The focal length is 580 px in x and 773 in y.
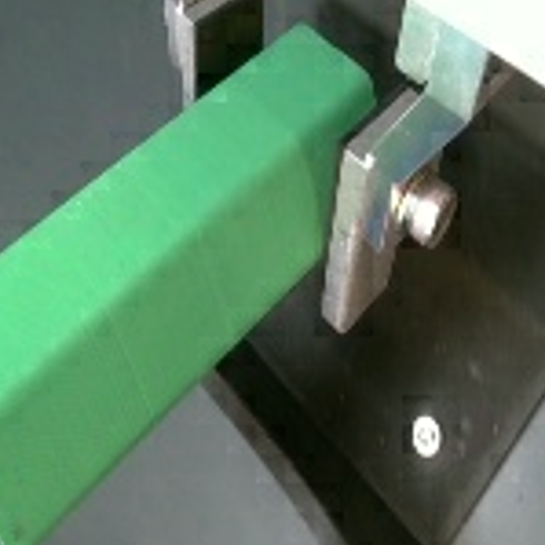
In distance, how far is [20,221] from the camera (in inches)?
12.77

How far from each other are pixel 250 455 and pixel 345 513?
77mm

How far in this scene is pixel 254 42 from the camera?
16.1cm

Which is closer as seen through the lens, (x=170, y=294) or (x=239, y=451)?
(x=170, y=294)

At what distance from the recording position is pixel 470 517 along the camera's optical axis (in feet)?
0.66

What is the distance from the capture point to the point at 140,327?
4.53 inches

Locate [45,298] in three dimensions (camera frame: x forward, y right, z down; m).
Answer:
(0.109, -0.044, 0.004)

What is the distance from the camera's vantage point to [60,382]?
105mm

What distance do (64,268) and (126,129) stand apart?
0.638 feet

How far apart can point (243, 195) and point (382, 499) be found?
118mm

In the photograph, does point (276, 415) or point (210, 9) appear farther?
point (276, 415)

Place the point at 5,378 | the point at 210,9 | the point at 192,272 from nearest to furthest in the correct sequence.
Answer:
the point at 5,378
the point at 192,272
the point at 210,9

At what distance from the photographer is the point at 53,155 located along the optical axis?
0.32m

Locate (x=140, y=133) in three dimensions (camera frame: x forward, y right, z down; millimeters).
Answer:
(293, -67, -52)

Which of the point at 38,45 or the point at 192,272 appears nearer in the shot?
the point at 192,272

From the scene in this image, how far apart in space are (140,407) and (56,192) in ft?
0.73

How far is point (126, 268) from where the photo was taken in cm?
11.4

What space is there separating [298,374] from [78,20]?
20.4cm

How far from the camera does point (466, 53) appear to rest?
109 millimetres

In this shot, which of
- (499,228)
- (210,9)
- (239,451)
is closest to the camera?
(210,9)

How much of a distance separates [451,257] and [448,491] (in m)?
0.06

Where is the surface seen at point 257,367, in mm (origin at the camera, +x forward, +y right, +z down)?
(223, -6, 28)

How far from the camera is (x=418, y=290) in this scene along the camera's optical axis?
214 millimetres
